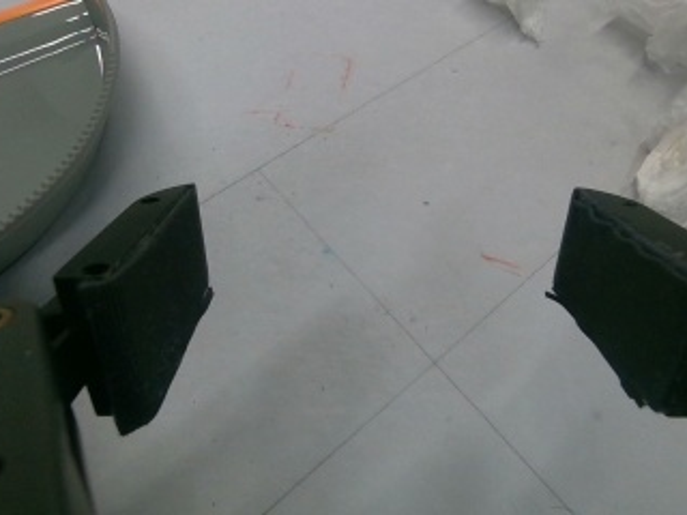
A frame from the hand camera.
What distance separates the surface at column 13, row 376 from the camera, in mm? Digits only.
59
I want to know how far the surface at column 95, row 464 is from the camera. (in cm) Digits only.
12.2
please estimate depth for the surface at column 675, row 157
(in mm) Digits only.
162
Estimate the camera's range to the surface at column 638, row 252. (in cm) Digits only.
7.8
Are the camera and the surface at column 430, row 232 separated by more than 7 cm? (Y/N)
Y
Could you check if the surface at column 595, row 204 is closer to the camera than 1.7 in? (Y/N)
N
